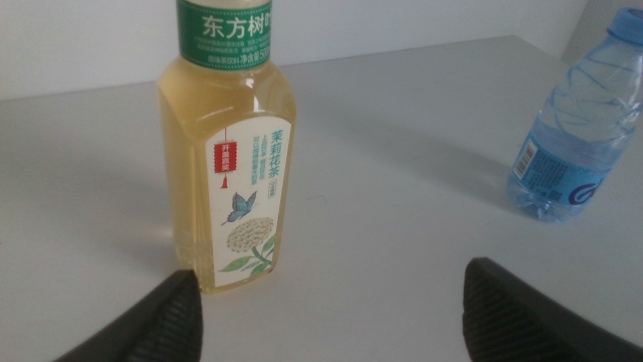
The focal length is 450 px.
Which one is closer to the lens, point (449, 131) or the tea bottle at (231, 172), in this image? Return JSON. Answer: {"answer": "tea bottle at (231, 172)"}
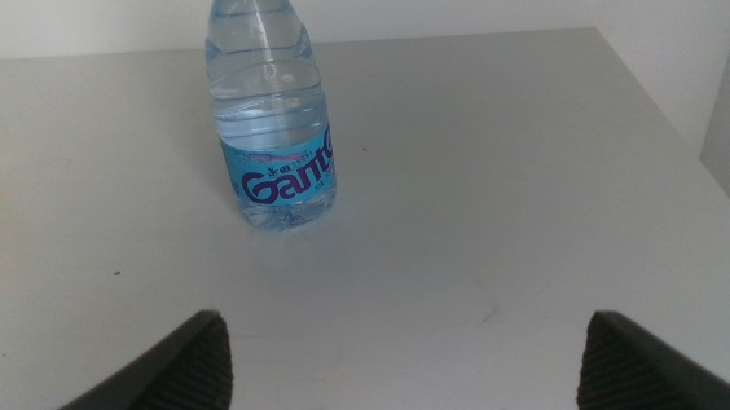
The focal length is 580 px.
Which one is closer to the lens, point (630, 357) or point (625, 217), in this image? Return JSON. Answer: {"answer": "point (630, 357)"}
